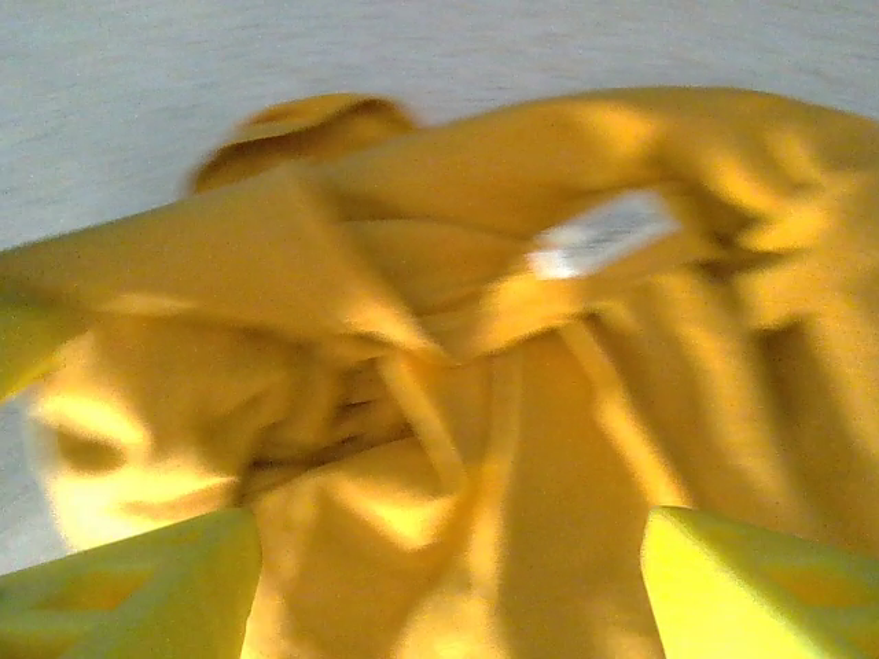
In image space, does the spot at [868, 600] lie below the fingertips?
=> yes
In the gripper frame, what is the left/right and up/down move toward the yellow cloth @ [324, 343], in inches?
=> left by 1.8 in, then down by 0.8 in
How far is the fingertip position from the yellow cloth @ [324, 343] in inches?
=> approx. 4.9 in
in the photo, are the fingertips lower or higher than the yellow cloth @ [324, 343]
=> lower
